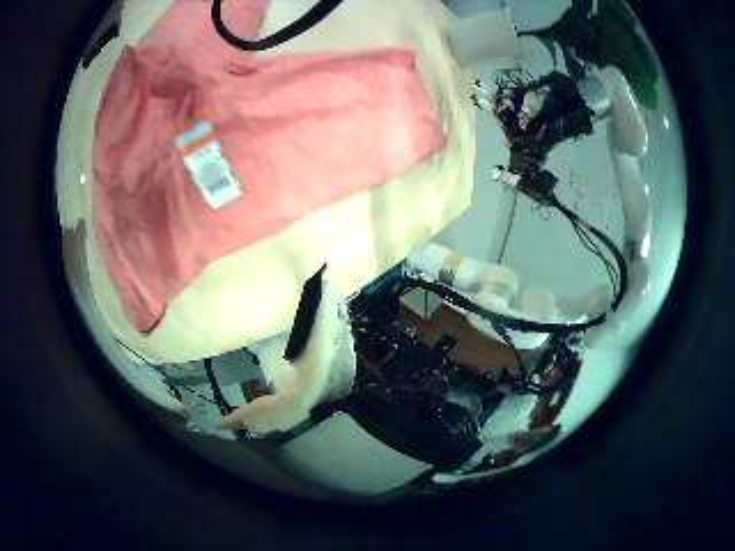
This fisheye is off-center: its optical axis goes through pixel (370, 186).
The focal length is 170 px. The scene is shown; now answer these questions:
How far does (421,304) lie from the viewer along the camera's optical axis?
1.181m

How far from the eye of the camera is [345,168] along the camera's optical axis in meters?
0.244

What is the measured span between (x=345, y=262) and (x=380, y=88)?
1.025ft

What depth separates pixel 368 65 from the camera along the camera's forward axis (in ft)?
0.767

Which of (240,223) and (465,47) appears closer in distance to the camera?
(240,223)

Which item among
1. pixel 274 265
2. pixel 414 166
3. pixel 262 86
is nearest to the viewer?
pixel 262 86

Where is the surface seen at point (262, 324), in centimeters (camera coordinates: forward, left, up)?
(21.0, 18.1, -23.5)

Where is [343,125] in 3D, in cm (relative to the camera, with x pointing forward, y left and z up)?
(23.5, 3.8, 8.6)

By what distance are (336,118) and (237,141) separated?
5.05 inches

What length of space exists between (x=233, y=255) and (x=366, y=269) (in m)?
0.253

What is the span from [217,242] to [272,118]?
152 mm

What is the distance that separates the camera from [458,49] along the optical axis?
1.334ft

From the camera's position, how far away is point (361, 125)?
0.256 m

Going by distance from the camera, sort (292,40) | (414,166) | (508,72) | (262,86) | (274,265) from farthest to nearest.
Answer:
1. (508,72)
2. (414,166)
3. (274,265)
4. (292,40)
5. (262,86)

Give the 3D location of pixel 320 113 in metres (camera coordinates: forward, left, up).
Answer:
(0.207, 0.064, 0.092)

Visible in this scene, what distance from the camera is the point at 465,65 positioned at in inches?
17.97

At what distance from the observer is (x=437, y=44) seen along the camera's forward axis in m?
0.376

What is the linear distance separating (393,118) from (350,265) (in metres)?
0.284

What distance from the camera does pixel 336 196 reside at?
0.236 meters

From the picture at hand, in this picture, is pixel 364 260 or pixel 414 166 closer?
pixel 364 260

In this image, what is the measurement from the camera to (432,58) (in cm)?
37.0

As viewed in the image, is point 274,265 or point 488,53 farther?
point 488,53

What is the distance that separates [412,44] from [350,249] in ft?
1.490
